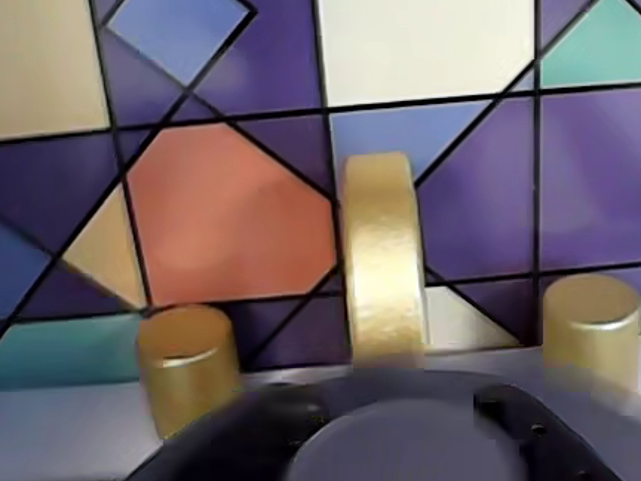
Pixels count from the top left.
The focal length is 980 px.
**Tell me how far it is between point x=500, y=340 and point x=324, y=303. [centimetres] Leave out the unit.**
5.6

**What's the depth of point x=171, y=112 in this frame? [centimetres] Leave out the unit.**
25.8

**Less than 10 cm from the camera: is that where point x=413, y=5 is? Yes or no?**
no

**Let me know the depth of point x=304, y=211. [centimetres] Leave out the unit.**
27.1

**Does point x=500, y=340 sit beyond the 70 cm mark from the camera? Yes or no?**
no

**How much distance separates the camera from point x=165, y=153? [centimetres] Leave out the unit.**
26.3

